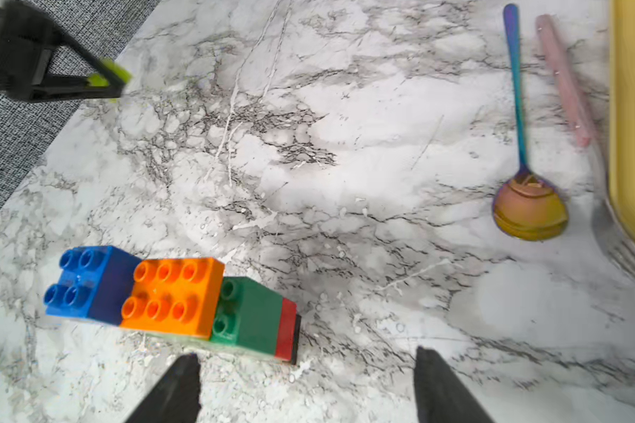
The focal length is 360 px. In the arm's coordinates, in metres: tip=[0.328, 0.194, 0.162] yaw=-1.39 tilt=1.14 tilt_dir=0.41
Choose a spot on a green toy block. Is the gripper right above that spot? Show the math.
Green toy block: at (247, 320)
Going straight down, the gripper lands at: (421, 416)
Offset right in the image: about -0.064 m
Offset up in the image: about 0.036 m
Image right, in the arm's axes = (cos(yaw), sin(yaw)) = (cos(-1.39), sin(-1.39)) = (0.180, -0.984)
Image up, in the arm's axes = (-sin(yaw), cos(yaw)) = (0.984, 0.180)
Move = offset right * image right + offset up * image up = -0.064 * (0.180, -0.984) + 0.036 * (0.984, 0.180) = (0.024, 0.069) m
New position = tip + move = (0.328, 0.194) + (0.024, 0.069) = (0.352, 0.263) m
Distance to move = sqrt(0.024^2 + 0.069^2) = 0.073 m
Lined up (within 0.02 m)? 0.073 >= 0.02, so no
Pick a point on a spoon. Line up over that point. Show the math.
Spoon: at (530, 213)
Going straight down, the gripper lands at: (421, 416)
Offset right in the image: about 0.086 m
Offset up in the image: about 0.093 m
Image right, in the arm's axes = (cos(yaw), sin(yaw)) = (cos(-1.39), sin(-1.39)) = (0.180, -0.984)
Image up, in the arm's axes = (-sin(yaw), cos(yaw)) = (0.984, 0.180)
Move = offset right * image right + offset up * image up = 0.086 * (0.180, -0.984) + 0.093 * (0.984, 0.180) = (0.107, -0.068) m
New position = tip + move = (0.328, 0.194) + (0.107, -0.068) = (0.435, 0.126) m
Distance to move = sqrt(0.107^2 + (-0.068)^2) = 0.127 m
Already lined up (within 0.02 m)? 0.127 >= 0.02, so no
